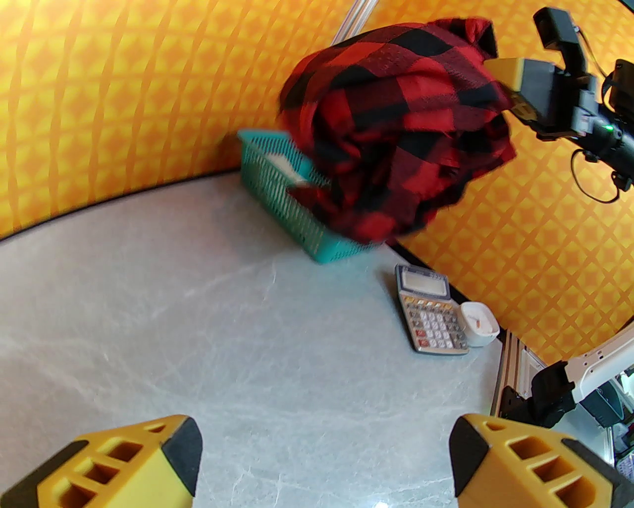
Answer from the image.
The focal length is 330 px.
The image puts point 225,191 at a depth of 607 millimetres.
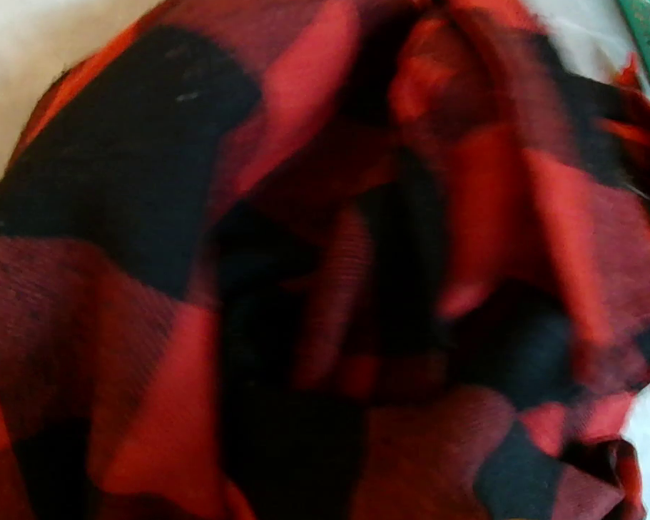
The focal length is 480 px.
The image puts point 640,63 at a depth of 314 millimetres.
